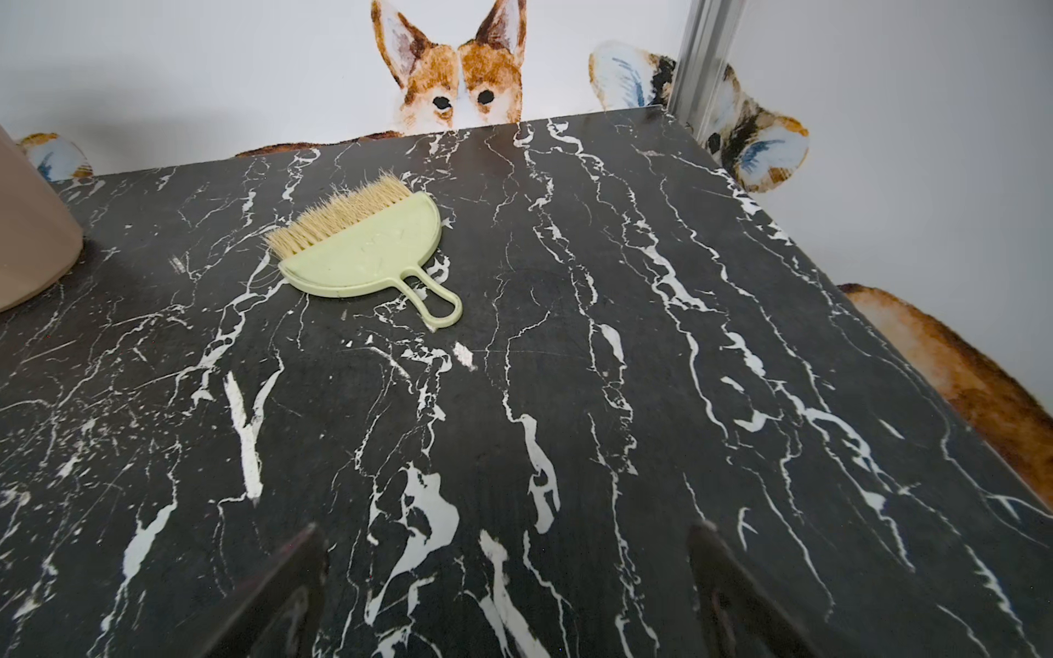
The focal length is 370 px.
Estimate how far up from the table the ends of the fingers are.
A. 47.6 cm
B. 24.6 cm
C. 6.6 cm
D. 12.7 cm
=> C
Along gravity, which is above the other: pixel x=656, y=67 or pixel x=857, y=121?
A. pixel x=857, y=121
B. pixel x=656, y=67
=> A
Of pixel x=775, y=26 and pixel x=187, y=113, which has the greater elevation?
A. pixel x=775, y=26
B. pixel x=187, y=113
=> A
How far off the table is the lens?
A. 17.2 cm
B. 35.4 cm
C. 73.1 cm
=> A
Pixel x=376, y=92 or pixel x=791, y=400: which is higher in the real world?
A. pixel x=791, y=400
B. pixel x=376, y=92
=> B
